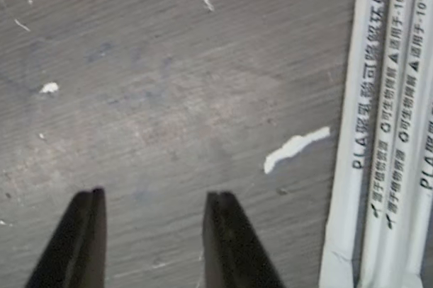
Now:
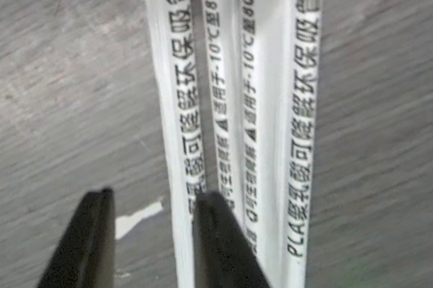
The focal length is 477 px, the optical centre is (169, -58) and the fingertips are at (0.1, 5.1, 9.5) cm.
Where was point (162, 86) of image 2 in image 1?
[359, 22]
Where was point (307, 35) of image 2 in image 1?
out of view
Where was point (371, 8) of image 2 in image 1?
out of view
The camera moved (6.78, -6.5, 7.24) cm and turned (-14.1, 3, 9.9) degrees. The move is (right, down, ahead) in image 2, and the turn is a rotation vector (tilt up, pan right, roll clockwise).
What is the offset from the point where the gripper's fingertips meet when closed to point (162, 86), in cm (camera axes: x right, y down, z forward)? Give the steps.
Same point in image 1: (359, 22)
Lens distortion: small
With the camera's turn undone = (359, 22) rotated by (14.1, -3, -9.9) degrees = (331, -127)
Parallax in y = -127 − 86 = -213 px
Pixels from centre = -127 − (-58) = -69 px
Depth = (focal length × move down − pixels from centre × move ahead) / parallax = (477 × (-6.5) − (-69) × 7.24) / (-213) = (-3100.5 − (-499.56)) / (-213) = -2600.94 / (-213) = 12.2 cm
Right of the camera ≈ -0.2 cm
Down from the camera ≈ 3.4 cm
From the fingertips = (right, down, depth) − fingertips = (-0.2, 3.4, 12.2) − (0.1, 5.1, 9.5) = (-0.3, -1.7, 2.7) cm
Would closing now pinch that exact spot? no
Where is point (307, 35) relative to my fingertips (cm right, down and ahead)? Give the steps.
Same point in image 1: out of view, so can't triangulate
Depth ≈ 12.2 cm
Right of the camera ≈ 3.5 cm
Down from the camera ≈ 2.2 cm
From the fingertips = (right, down, depth) − fingertips = (3.5, 2.2, 12.2) − (0.1, 5.1, 9.5) = (3.4, -2.9, 2.7) cm
Would closing now pinch that exact spot? no
